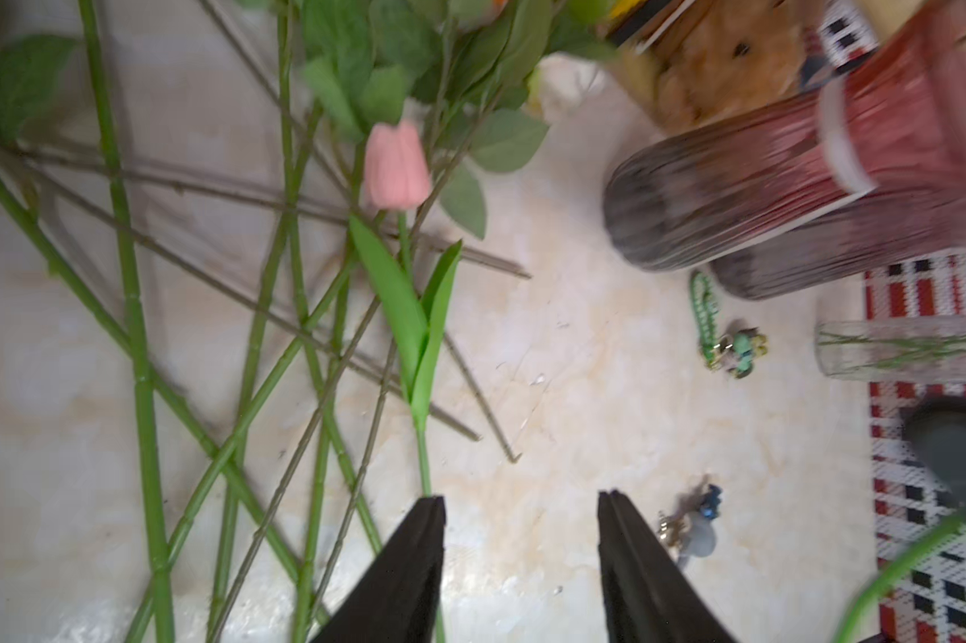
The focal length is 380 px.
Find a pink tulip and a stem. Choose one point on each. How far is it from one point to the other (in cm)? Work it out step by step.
Pink tulip: at (398, 175), depth ~ 20.1 cm
Stem: at (110, 149), depth ~ 17.7 cm
Difference in the image plane ~ 12.6 cm
Depth difference = 20.1 - 17.7 = 2.4 cm
Distance = sqrt(difference in the image plane**2 + depth difference**2) = sqrt(12.6**2 + 2.4**2) = 12.8 cm
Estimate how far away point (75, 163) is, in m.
0.172
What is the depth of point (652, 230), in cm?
30.6
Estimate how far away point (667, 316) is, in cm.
37.5
